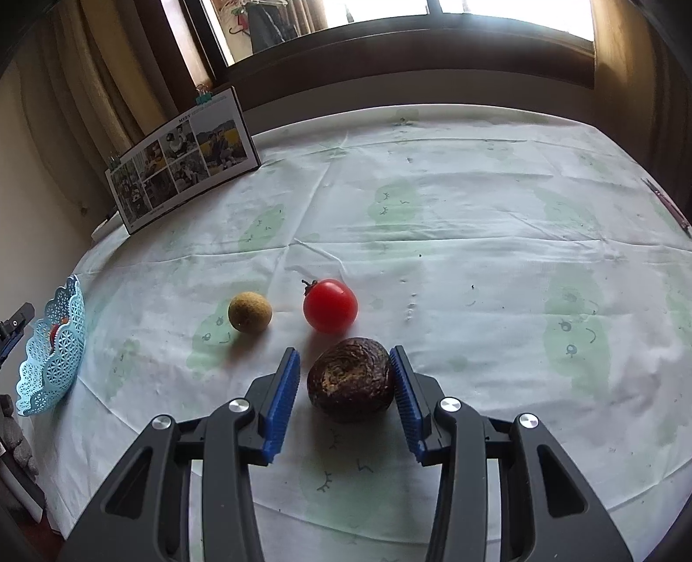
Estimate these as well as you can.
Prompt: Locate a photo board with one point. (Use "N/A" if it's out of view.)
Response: (184, 158)

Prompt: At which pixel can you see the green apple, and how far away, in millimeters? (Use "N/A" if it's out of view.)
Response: N/A

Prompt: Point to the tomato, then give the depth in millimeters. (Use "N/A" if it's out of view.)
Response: (329, 305), 137 millimeters

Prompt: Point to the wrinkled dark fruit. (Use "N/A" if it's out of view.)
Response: (351, 379)

